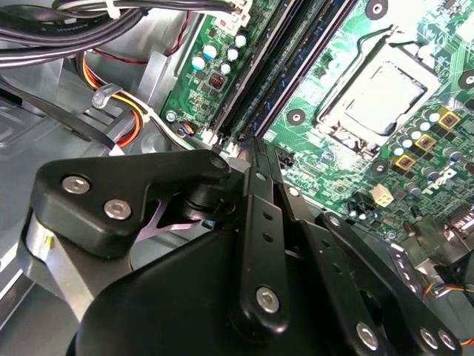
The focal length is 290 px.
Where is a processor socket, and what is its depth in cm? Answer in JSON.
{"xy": [387, 84], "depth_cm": 17.7}
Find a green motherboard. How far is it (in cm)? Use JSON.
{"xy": [378, 116], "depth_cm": 18.9}
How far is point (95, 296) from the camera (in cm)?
6.1
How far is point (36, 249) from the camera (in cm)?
7.6
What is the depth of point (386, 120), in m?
0.19
